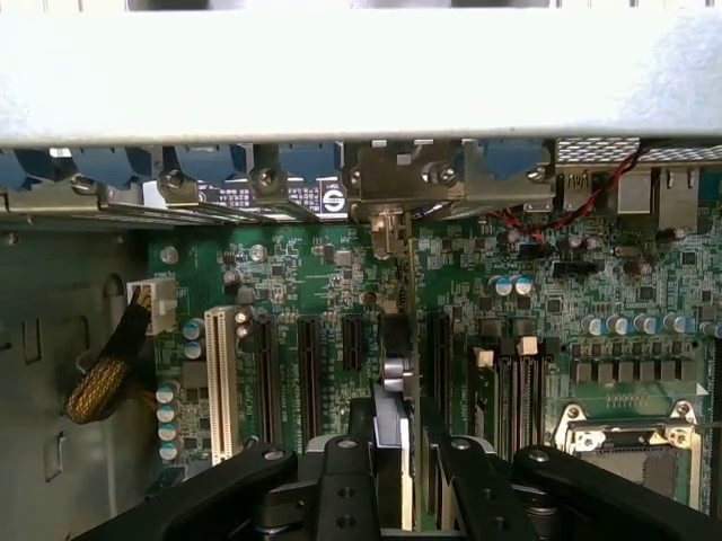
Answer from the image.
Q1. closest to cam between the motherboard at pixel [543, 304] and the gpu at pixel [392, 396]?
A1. The gpu

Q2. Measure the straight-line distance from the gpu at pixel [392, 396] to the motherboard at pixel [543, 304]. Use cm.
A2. Around 10.9 cm

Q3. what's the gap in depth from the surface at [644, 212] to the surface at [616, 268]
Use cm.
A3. Around 2.9 cm

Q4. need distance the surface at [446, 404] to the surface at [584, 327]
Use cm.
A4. Around 7.6 cm

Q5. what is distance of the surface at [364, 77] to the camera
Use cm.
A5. Around 5.7 cm

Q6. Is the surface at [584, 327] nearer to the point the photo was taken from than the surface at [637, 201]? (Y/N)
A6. N

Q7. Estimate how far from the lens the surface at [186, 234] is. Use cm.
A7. Around 20.8 cm

